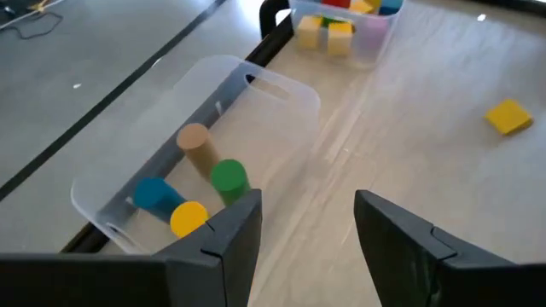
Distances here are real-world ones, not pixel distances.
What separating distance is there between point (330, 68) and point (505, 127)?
0.703 ft

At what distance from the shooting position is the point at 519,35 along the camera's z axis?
1.258 ft

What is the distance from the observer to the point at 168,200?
0.789 feet

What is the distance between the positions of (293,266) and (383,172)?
136mm

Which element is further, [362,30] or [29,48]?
[29,48]

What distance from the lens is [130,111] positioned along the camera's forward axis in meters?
1.52

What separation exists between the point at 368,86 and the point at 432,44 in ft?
0.41

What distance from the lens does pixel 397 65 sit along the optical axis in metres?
0.37

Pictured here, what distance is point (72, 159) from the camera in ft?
4.54

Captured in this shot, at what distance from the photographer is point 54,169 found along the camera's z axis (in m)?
1.37

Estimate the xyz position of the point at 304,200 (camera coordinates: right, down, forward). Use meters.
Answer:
(0.031, 0.046, 0.287)

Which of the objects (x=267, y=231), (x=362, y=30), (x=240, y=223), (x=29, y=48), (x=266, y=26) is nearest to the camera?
(x=240, y=223)

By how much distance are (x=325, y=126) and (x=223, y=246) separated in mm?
285

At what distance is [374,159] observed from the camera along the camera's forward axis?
0.997 feet

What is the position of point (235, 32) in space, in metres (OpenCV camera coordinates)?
(-0.260, -0.813, 1.808)

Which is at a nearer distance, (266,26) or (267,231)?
(267,231)

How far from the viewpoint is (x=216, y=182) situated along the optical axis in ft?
0.77
